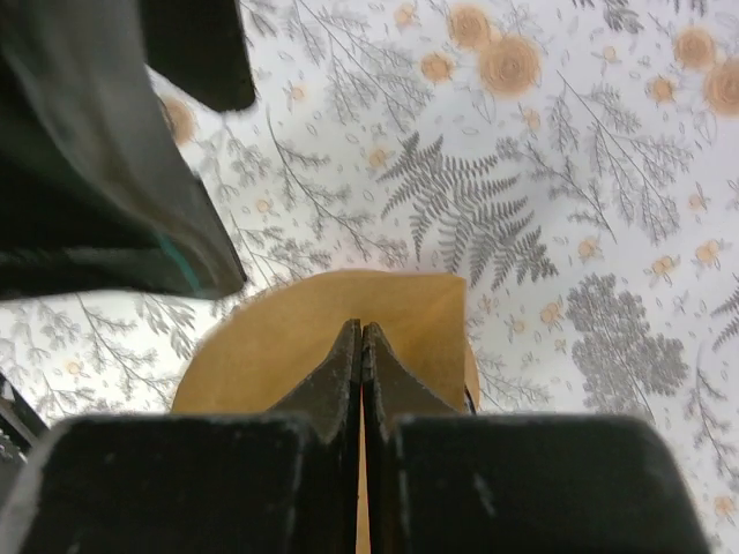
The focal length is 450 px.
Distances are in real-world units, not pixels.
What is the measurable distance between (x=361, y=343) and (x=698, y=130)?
36.4 centimetres

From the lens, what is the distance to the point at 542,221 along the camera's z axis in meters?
0.352

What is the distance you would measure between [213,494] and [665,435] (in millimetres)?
436

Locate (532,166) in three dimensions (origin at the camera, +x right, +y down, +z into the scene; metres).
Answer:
(0.128, -0.087, 0.349)

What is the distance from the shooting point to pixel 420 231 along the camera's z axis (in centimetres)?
35.3

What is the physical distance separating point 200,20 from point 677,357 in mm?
404

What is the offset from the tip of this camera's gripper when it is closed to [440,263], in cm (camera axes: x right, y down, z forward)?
(5.9, -2.9, 20.6)

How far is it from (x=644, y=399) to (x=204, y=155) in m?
0.401

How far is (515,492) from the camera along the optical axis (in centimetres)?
3.1

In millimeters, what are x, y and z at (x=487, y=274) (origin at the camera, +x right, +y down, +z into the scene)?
(95, -4, 356)

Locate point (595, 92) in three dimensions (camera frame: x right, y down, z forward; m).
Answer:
(0.175, -0.143, 0.344)

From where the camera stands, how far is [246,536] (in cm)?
2.9

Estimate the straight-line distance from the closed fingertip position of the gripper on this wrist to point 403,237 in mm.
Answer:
212

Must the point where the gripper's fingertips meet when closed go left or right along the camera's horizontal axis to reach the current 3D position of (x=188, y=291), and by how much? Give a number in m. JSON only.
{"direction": "left", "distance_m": 0.041}

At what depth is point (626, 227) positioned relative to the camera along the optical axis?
35.2 centimetres

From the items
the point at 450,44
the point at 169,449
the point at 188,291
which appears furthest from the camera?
the point at 450,44

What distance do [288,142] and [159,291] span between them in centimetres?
26.5

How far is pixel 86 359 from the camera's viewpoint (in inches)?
14.24

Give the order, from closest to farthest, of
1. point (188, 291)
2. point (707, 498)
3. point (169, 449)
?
1. point (169, 449)
2. point (188, 291)
3. point (707, 498)

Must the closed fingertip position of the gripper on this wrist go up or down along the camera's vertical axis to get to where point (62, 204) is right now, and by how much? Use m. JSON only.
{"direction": "up", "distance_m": 0.029}

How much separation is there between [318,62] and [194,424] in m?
0.356

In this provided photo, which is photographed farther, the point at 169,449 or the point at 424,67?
the point at 424,67

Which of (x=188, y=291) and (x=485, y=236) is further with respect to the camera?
(x=485, y=236)

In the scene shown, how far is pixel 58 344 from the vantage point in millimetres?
361

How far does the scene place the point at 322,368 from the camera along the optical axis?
101 mm

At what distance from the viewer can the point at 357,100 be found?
345 millimetres

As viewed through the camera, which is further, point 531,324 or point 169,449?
point 531,324
